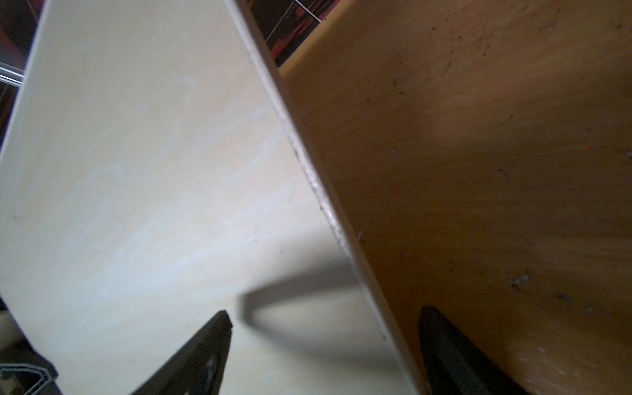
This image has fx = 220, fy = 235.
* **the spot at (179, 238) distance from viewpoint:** 3.9 in
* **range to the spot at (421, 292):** 5.8 in
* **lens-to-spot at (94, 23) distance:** 3.2 in
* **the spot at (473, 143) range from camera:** 5.7 in
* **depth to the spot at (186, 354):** 2.7 in
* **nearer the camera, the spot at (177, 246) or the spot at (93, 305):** The spot at (177, 246)
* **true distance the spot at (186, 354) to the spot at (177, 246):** 1.8 in
